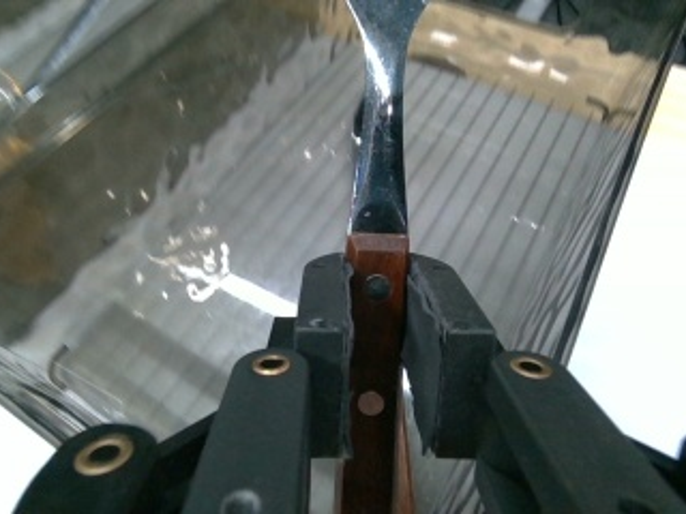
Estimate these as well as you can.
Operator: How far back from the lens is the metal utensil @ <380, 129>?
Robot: It's 9.0cm away.
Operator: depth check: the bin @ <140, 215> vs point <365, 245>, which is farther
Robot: The bin @ <140, 215> lies farther out.
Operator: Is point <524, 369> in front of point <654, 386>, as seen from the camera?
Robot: yes
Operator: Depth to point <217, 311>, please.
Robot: The depth is 19.1cm.
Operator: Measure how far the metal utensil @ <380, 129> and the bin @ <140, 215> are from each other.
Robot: Estimated: 14.0cm.
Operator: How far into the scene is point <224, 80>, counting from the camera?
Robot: The depth is 20.0cm.
